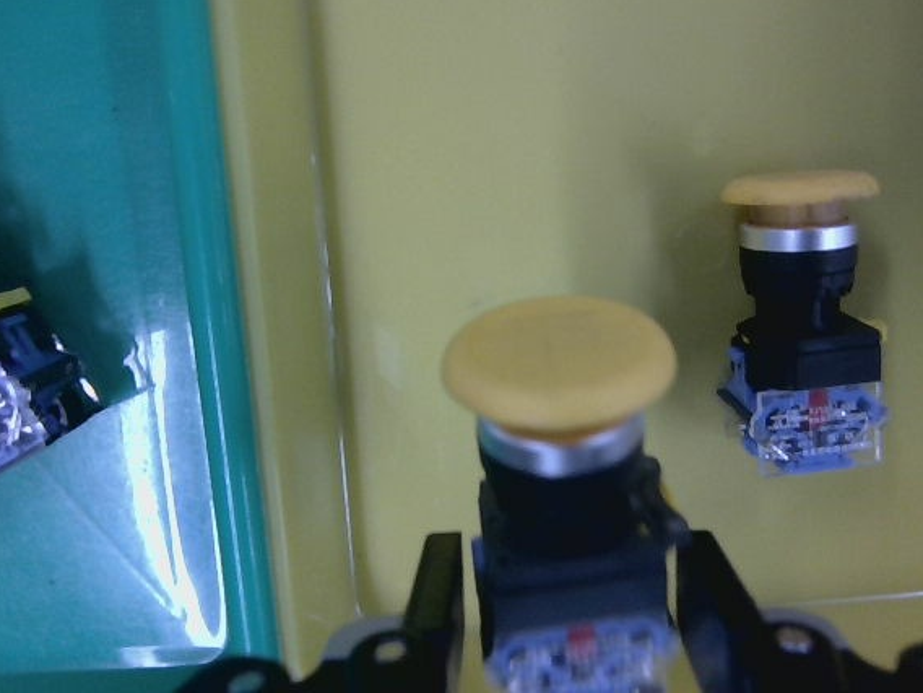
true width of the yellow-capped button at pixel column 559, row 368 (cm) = 4.2
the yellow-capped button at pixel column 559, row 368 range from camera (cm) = 13.2
